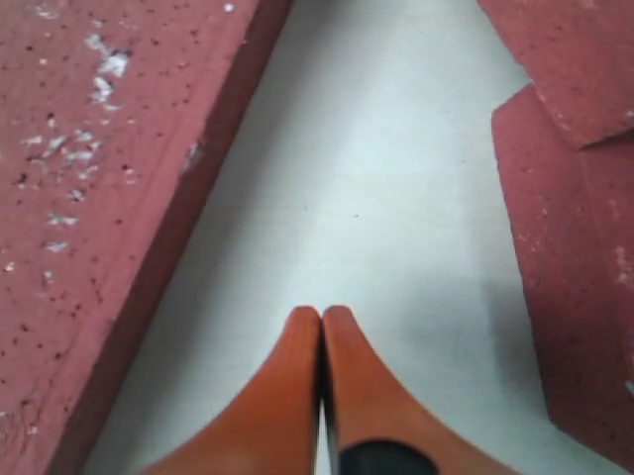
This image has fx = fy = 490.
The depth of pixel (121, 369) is 6 in.
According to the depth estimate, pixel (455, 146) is 7 in from the camera.
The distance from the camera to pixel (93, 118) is 5 in.
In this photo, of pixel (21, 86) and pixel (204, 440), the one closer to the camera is pixel (204, 440).
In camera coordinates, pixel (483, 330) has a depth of 7 in.
